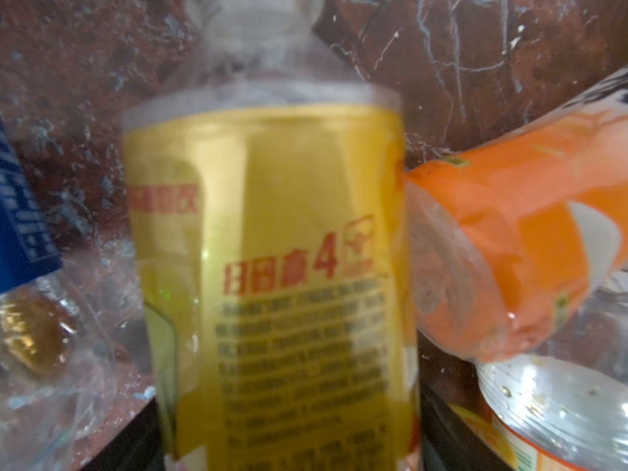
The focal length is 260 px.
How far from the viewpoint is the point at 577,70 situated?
0.422 ft

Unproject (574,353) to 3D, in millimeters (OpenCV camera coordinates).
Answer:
(77, 33, 85)

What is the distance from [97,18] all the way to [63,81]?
22 mm

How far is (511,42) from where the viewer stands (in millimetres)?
118

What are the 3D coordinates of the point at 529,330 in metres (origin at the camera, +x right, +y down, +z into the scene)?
(0.049, 0.020, 0.065)

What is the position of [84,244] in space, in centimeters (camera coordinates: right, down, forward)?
(-8.2, 0.3, 8.8)

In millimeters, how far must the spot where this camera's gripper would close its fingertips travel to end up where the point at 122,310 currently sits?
69

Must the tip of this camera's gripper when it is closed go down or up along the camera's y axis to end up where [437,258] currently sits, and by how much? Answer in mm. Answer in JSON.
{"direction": "up", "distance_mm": 45}

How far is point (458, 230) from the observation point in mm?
64

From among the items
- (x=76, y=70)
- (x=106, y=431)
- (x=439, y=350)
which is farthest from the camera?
(x=439, y=350)

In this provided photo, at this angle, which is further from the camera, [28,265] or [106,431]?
[106,431]

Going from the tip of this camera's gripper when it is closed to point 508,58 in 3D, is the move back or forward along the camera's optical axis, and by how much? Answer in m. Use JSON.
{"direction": "forward", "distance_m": 0.025}

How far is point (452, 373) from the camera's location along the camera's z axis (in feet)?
0.46

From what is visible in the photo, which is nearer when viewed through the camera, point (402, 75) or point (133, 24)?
point (133, 24)

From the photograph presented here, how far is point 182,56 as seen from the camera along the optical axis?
87 millimetres

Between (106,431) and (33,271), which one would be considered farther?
(106,431)

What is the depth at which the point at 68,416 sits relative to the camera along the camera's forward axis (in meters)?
0.10

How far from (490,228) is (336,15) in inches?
3.44

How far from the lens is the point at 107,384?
9.7 cm

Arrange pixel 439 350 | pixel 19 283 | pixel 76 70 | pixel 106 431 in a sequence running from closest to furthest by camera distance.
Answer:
pixel 19 283
pixel 76 70
pixel 106 431
pixel 439 350

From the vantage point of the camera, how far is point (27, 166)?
0.262ft

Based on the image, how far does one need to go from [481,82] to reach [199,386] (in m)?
0.14

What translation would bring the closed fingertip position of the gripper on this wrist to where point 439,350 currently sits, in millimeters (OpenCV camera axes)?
(69, 2, 41)

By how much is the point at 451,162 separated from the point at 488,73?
70mm

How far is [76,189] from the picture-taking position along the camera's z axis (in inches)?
3.32
